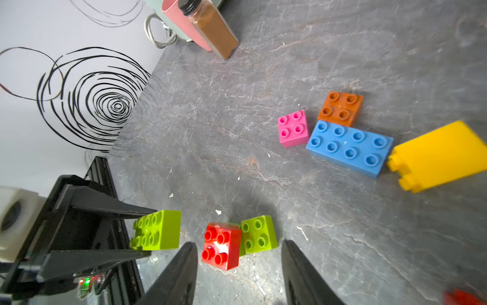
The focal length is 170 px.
Input: Listing the orange brick at (x=340, y=109) and the small lime brick at (x=259, y=239) by position from left to right, someone accidentally reversed the order. Which ended up last, the small lime brick at (x=259, y=239) or the orange brick at (x=340, y=109)? Format: JSON
Output: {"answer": "the small lime brick"}
Input: So that the arms' paths don't cross, which object should the right-hand arm in the image handle, the orange brick at (x=340, y=109) or the small lime brick at (x=259, y=239)? Format: JSON
Output: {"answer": "the orange brick"}
Input: After a horizontal flip (left swapped with right), which half of the image would the longer blue brick at (x=357, y=148) be in, left or right? Format: JSON
Output: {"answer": "left"}
